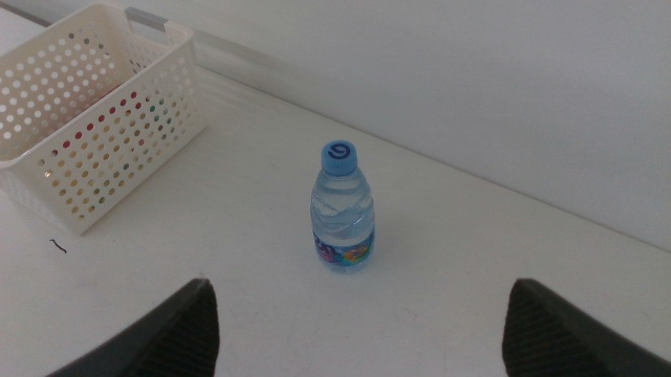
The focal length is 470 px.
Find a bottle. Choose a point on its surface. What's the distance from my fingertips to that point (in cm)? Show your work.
Where the fingertips would meet: at (357, 318), depth ≈ 11.9 cm
Bottle: at (341, 207), depth ≈ 44.0 cm
Forward = object depth - fingertip depth = 44.0 - 11.9 = 32.1 cm
Right of the fingertips ≈ 0.4 cm
Down from the fingertips ≈ -1.6 cm
Total distance = √(forward² + right² + down²) = √(32.1² + 0.4² + (-1.6)²) = 32.1 cm
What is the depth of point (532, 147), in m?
0.540
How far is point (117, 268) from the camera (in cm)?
53.4
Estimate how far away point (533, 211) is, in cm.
56.5
